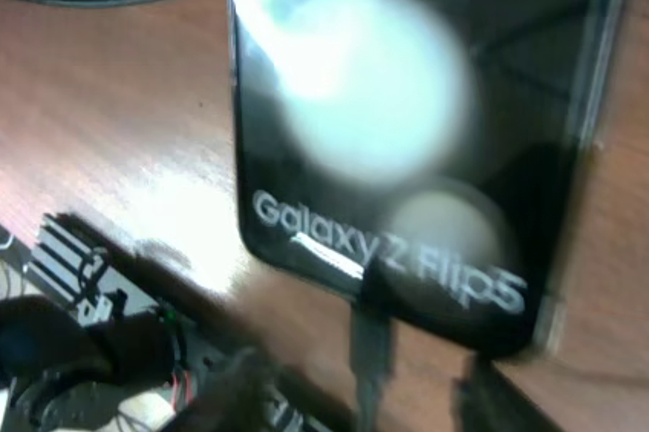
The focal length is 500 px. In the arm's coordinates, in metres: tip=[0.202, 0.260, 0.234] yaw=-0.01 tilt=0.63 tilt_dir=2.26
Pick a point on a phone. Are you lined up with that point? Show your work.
Phone: at (424, 28)
Spot straight below the gripper: (392, 358)
Gap right in the picture ~ 0.016 m
Gap up in the picture ~ 0.060 m
Picture right, in the arm's axes = (cos(yaw), sin(yaw)) = (cos(-0.01), sin(-0.01)) = (1.000, -0.010)
Picture up, in the arm's axes = (-sin(yaw), cos(yaw)) = (0.010, 1.000)
Move = gap right * picture right + gap up * picture up = 0.016 * (1.000, -0.010) + 0.060 * (0.010, 1.000) = (0.017, 0.060) m
New position = tip + move = (0.202, 0.260) + (0.017, 0.060) = (0.219, 0.320) m
Distance to move = sqrt(0.017**2 + 0.060**2) = 0.062 m
Lined up (within 0.02 m)? 0.062 >= 0.02, so no
